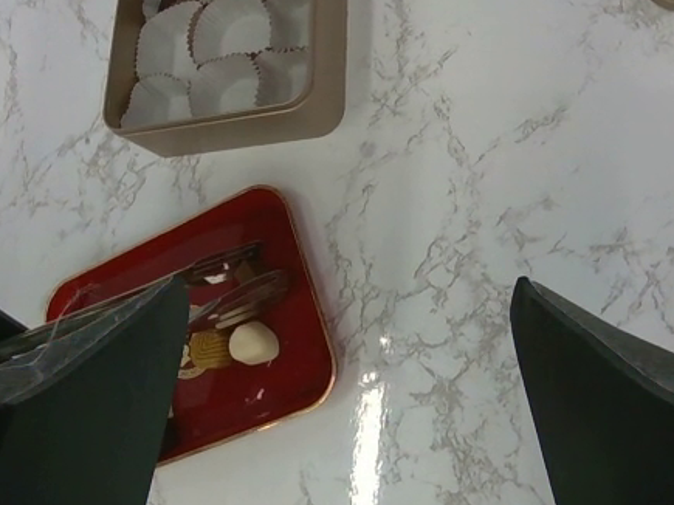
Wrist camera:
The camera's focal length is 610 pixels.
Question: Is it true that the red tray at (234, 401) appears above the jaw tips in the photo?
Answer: no

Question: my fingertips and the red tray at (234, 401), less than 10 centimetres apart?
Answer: no

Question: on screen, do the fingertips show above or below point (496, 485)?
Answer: above

